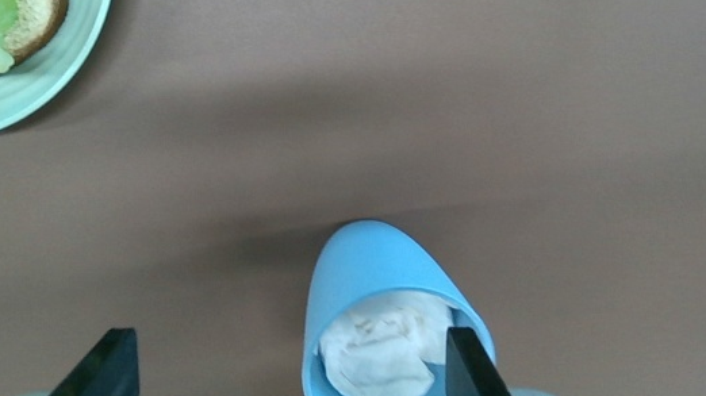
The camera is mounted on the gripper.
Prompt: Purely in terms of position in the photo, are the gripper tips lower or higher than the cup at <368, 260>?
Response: lower

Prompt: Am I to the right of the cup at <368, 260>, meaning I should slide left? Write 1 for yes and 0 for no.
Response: 0

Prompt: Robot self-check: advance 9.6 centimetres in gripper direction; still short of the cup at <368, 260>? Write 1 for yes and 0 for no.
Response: 0

